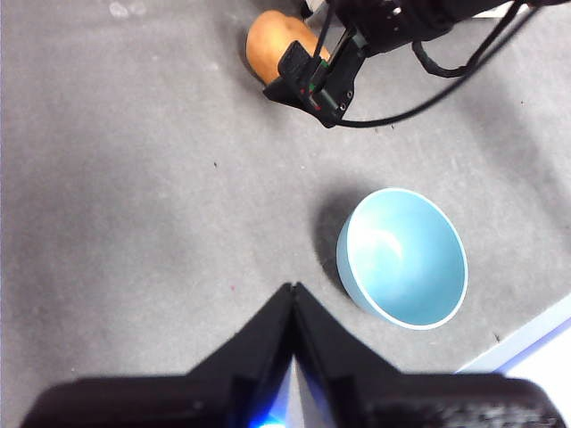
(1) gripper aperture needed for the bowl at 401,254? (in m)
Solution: 0.119 metres.
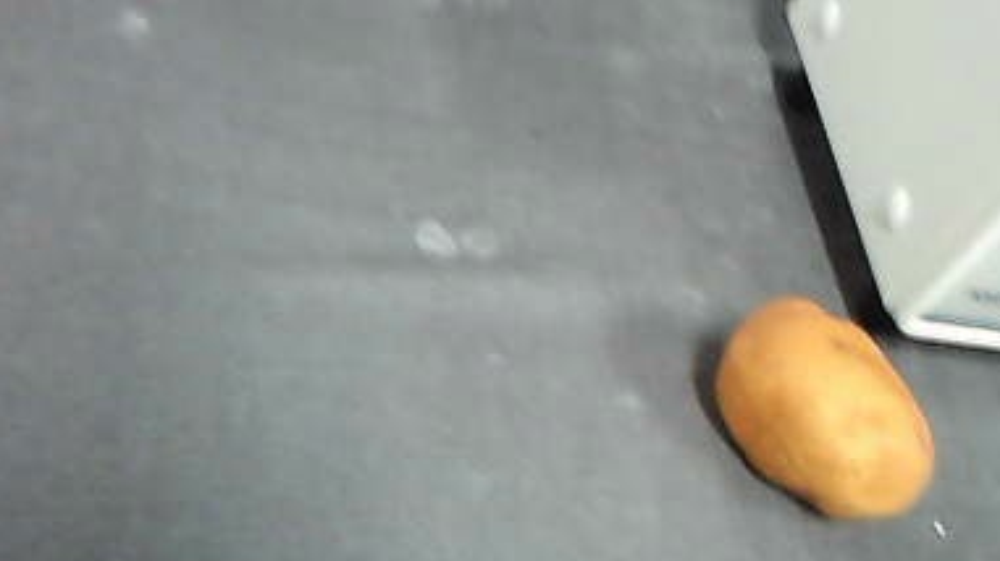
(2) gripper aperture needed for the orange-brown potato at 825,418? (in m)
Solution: 0.064 metres.
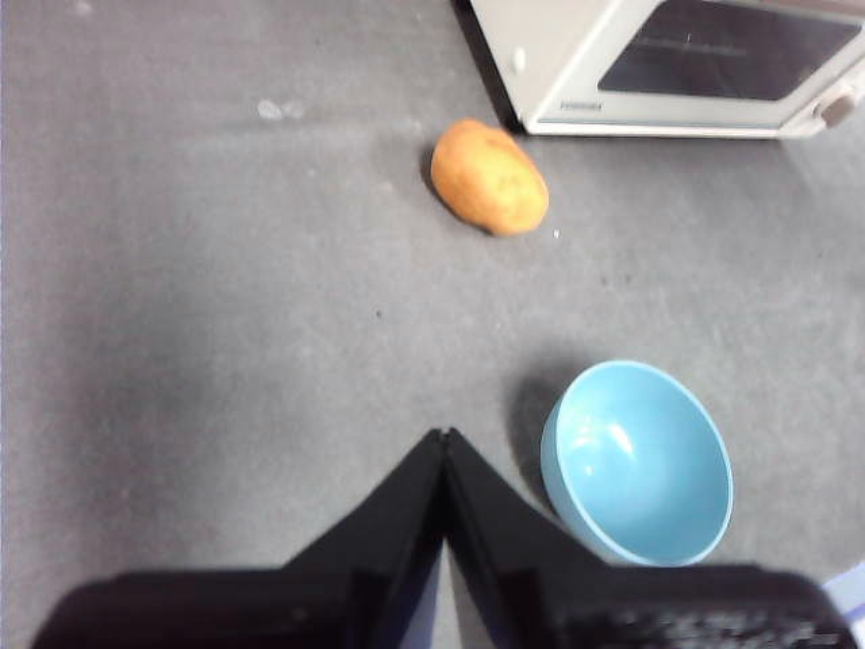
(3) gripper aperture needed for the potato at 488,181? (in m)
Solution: 0.064 metres.
